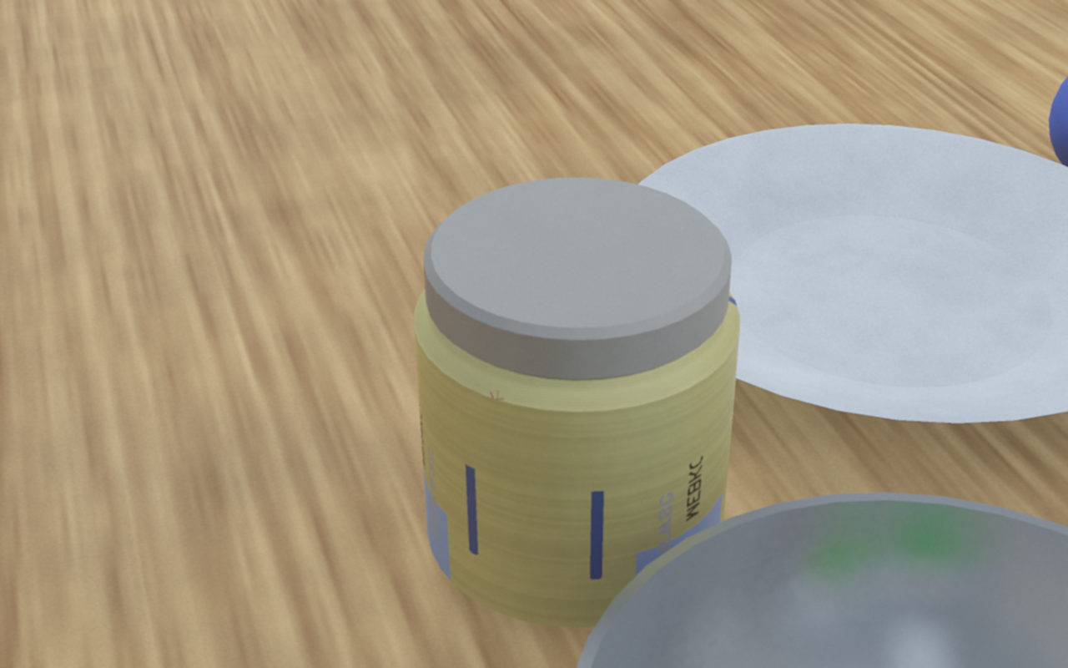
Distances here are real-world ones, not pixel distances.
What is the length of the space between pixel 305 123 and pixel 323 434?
8.88 inches

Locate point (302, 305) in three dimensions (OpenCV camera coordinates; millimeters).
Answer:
(-83, -10, 521)

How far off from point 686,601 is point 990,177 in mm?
285

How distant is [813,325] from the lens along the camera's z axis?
501 mm

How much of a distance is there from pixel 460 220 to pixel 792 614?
13.0 cm

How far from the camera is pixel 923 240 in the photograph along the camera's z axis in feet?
1.796

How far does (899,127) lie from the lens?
58.5cm

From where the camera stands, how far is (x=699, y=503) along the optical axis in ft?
1.231

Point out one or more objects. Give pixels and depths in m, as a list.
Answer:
- jar (572,391): 0.342 m

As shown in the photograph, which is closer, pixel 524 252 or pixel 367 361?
pixel 524 252

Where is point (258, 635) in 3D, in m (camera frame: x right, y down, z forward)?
(-0.073, 0.080, 0.388)

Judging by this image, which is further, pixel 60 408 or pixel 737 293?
pixel 737 293

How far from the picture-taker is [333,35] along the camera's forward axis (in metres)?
0.726

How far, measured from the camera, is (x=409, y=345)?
50.0cm

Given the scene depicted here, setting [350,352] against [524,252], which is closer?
[524,252]

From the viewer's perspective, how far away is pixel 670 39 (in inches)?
28.26

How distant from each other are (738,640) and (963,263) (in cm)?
23.1

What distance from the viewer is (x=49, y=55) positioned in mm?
708
